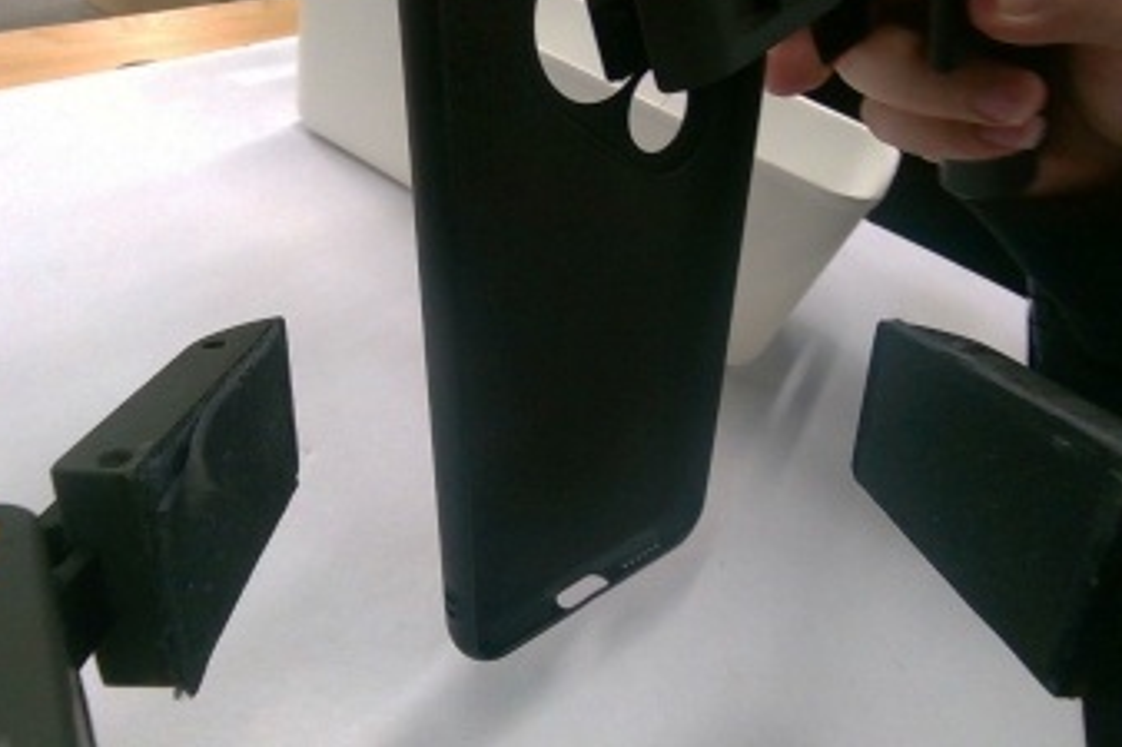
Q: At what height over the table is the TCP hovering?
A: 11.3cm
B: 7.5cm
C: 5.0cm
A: A
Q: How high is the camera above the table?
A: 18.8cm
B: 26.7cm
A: A
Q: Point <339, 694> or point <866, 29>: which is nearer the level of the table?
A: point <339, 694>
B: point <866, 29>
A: A
